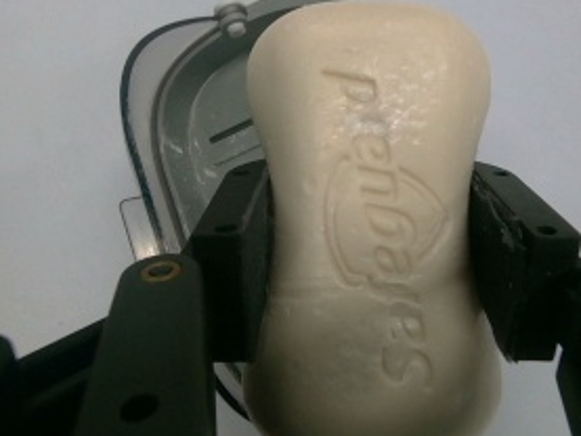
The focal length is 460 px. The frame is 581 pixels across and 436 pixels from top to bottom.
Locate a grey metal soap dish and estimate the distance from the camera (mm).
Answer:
(181, 135), 151 mm

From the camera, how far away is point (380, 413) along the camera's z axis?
7.6 centimetres

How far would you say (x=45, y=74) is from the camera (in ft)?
0.610

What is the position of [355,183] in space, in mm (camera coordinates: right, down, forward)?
(12, -6, 81)

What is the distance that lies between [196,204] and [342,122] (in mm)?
78

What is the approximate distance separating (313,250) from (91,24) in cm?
15.8

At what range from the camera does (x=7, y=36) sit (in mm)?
189

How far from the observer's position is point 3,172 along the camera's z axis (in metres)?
0.181

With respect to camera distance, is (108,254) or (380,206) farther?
(108,254)

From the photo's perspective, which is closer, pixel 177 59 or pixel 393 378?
pixel 393 378

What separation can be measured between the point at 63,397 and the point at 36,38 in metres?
0.169

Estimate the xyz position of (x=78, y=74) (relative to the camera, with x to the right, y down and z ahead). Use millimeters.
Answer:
(-82, -56, 186)

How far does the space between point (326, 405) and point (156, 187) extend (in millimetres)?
86

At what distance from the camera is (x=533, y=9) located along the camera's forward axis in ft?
0.591

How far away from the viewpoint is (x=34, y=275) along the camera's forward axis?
0.174 metres

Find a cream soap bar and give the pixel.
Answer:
(370, 216)

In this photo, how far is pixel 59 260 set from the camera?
17.5cm

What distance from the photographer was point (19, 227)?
0.177 meters

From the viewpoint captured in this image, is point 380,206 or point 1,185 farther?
point 1,185
